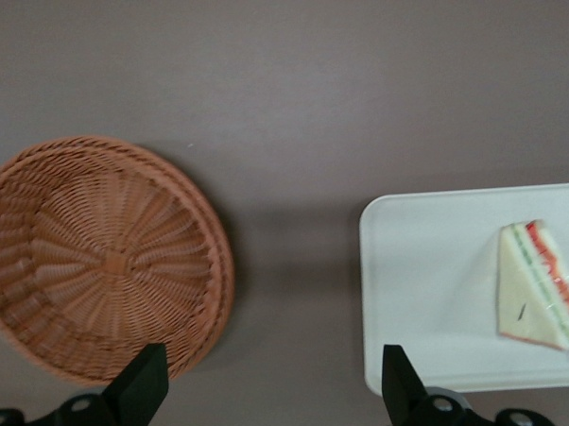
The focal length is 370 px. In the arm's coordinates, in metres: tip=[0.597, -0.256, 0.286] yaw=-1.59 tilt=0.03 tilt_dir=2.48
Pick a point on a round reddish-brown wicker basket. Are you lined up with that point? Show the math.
Round reddish-brown wicker basket: at (116, 262)
Where the gripper would land: (297, 231)
Error right in the picture ≈ -0.216 m
Error up in the picture ≈ -0.033 m
Picture right, in the arm's axes = (cos(yaw), sin(yaw)) = (cos(-1.59), sin(-1.59)) = (-0.019, -1.000)
Picture up, in the arm's axes = (-sin(yaw), cos(yaw)) = (1.000, -0.019)
Move = error right × picture right + error up × picture up = -0.216 × (-0.019, -1.000) + (-0.033) × (1.000, -0.019) = (-0.029, 0.217) m
New position = tip + move = (0.597, -0.256) + (-0.029, 0.217) = (0.568, -0.039) m
Length of the move = √((-0.029)² + 0.217²) = 0.219 m
Lined up (within 0.02 m)? 0.219 ≥ 0.02, so no
